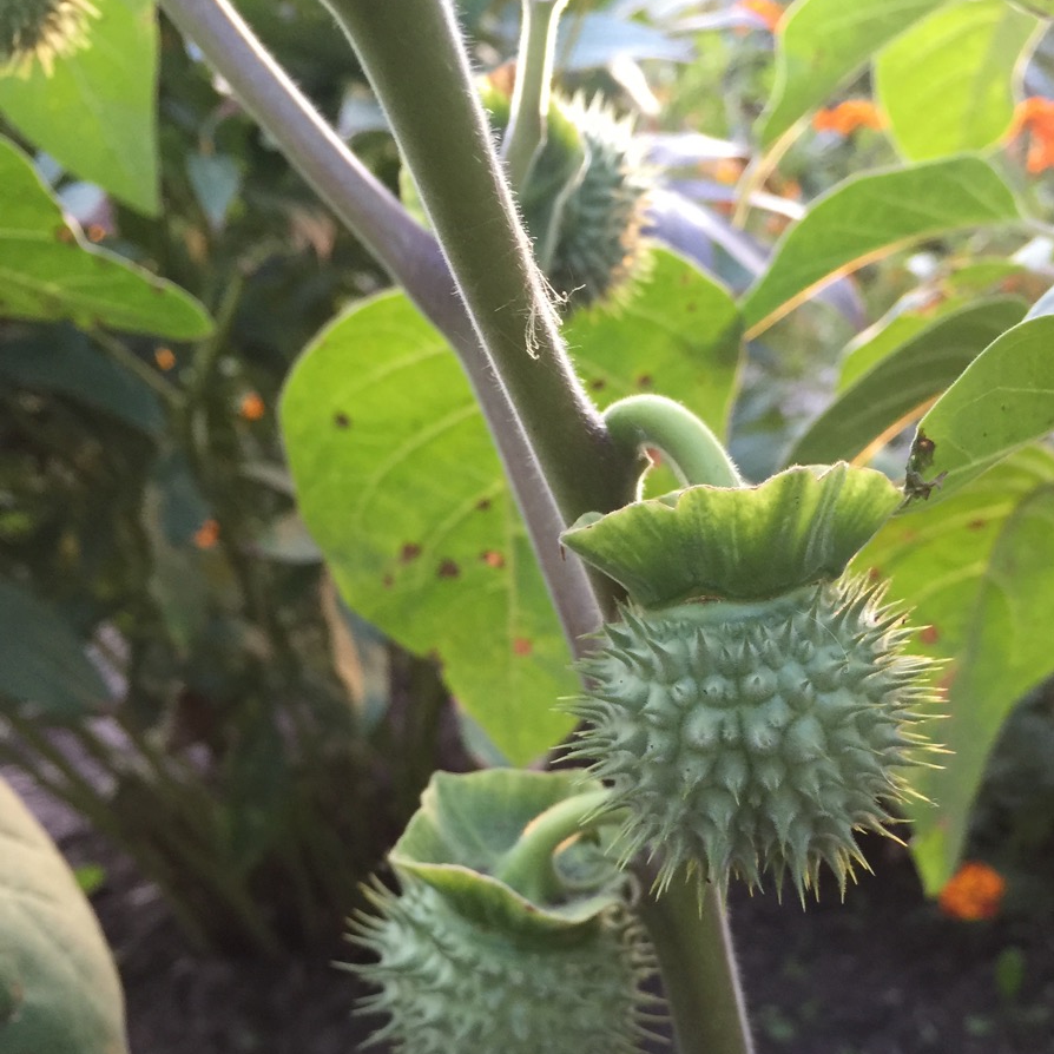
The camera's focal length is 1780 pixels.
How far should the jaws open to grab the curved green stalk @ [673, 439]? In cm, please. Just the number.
0.5
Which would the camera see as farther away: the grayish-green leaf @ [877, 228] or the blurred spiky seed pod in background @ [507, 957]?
grayish-green leaf
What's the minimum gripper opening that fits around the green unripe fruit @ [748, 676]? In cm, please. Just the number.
3.7
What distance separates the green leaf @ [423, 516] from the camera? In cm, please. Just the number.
30.0
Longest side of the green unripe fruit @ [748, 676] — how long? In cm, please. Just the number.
5.4
